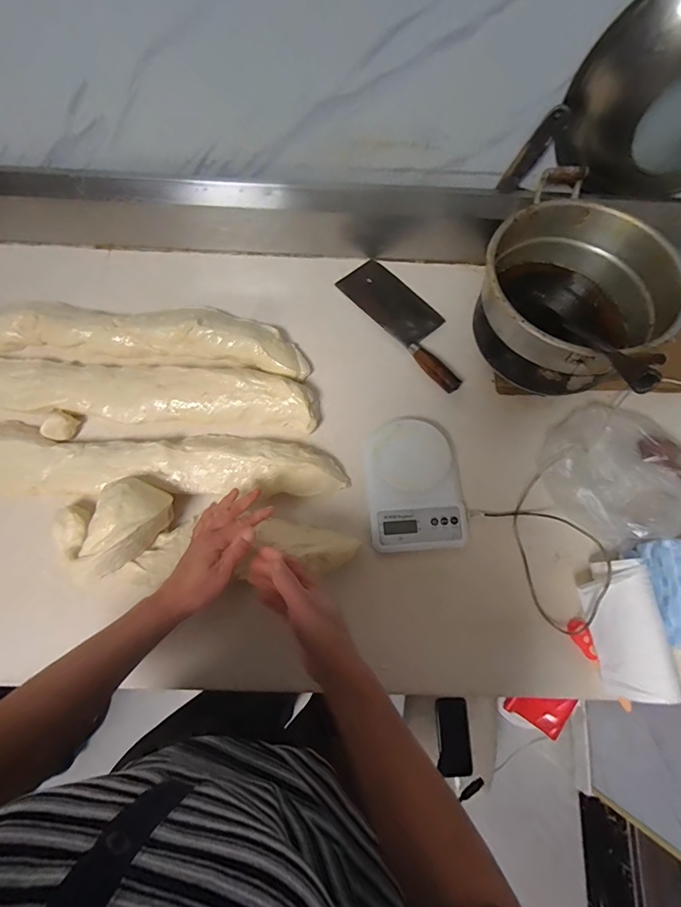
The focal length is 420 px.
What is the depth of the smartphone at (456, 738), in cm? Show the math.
Opposite edges: (452, 697), (455, 778)
Real size across the line of sight ~ 19.8 cm
Size in pixels = sqrt((455 - 452)**2 + (778 - 697)**2) = 81 px
Depth = focal length * real size / size in pixels = 420 * 19.8 / 81 = 102.7 cm
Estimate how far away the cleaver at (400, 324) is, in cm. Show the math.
Opposite edges: (348, 274), (462, 384)
Real size across the line of sight ~ 28.2 cm
Size in pixels = sqrt((462 - 348)**2 + (384 - 274)**2) = 158 px
Depth = focal length * real size / size in pixels = 420 * 28.2 / 158 = 75.0 cm
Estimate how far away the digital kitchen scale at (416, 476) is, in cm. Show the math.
Opposite edges: (415, 417), (415, 551)
Real size across the line of sight ~ 20.6 cm
Size in pixels = 551 - 417 = 134 px
Depth = focal length * real size / size in pixels = 420 * 20.6 / 134 = 64.6 cm
